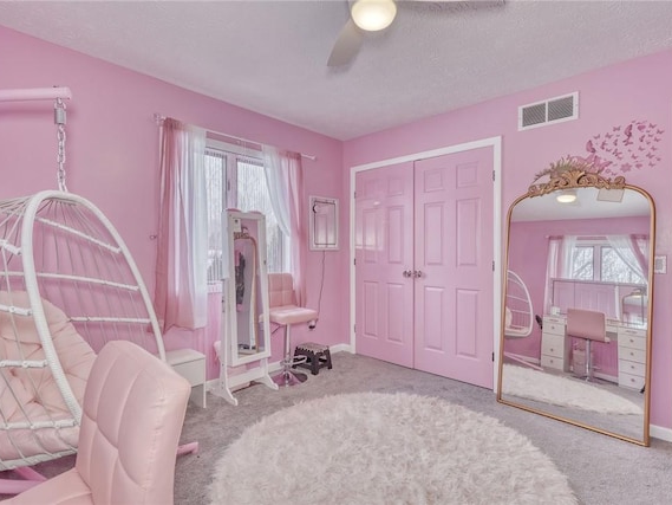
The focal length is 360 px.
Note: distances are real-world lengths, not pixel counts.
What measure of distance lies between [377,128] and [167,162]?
2.17 m

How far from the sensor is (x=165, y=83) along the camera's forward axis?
113 inches

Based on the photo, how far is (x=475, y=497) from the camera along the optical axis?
1.73 metres

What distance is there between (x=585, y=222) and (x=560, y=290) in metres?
0.53

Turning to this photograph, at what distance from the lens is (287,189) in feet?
12.0

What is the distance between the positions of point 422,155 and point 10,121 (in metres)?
3.19

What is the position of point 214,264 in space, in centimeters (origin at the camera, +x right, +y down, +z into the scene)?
(-109, 11, 326)

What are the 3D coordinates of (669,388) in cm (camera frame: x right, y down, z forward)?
(218, 89, 229)

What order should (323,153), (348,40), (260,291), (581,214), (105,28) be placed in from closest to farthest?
(348,40) → (105,28) → (581,214) → (260,291) → (323,153)

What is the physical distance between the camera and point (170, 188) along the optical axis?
282 centimetres

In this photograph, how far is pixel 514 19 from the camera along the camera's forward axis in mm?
2012

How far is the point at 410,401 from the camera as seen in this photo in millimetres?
2834

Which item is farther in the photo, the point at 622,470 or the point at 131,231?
the point at 131,231

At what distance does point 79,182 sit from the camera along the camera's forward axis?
8.15 feet

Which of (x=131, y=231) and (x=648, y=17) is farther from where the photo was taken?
(x=131, y=231)

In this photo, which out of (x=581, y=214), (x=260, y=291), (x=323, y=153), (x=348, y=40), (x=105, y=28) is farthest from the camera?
(x=323, y=153)

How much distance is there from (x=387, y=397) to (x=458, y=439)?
2.47ft

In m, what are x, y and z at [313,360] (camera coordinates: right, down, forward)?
(-0.22, 1.06, 3.54)

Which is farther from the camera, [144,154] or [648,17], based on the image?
[144,154]

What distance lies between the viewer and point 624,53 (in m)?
2.36

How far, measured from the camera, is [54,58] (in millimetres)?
2373

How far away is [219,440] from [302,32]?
2.60 metres

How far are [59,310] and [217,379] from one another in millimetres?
1379
